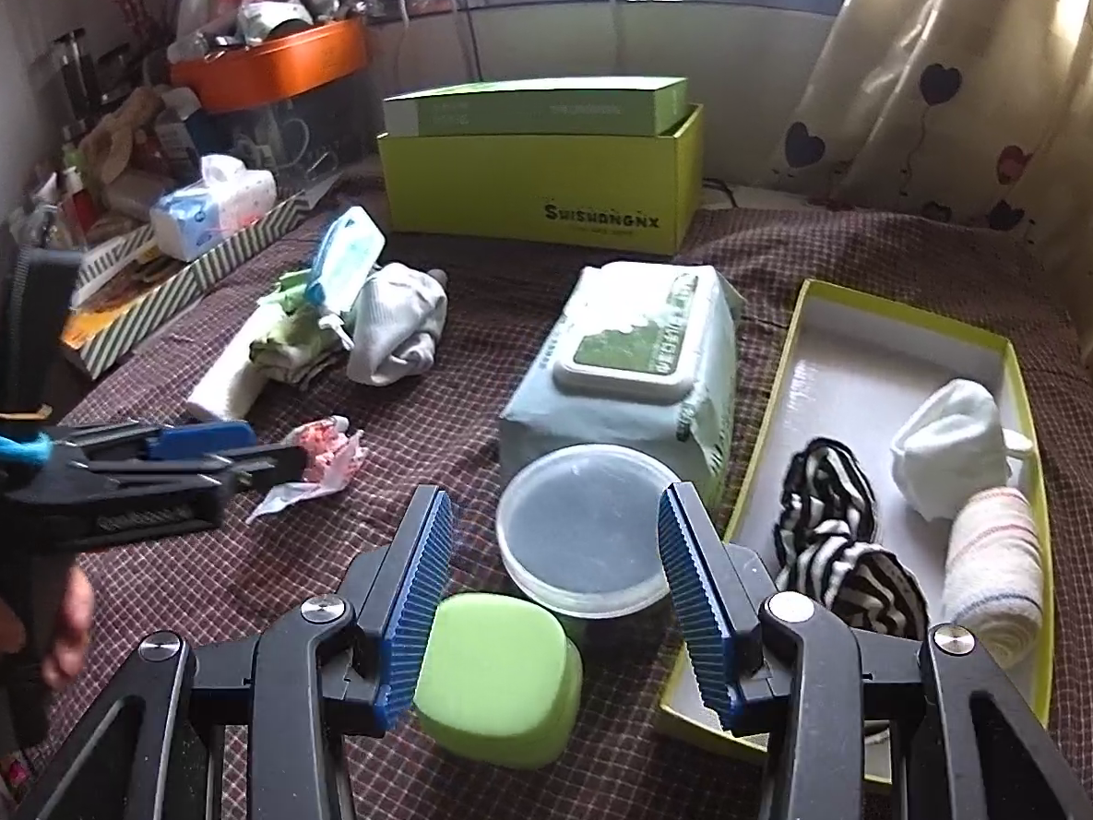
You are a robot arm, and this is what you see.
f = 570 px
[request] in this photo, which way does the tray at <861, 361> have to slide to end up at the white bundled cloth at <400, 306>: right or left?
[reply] left
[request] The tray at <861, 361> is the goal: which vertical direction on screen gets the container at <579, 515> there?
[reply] up
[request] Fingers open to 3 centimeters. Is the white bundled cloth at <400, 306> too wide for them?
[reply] yes
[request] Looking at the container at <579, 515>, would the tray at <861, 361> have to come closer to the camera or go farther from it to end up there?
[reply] closer
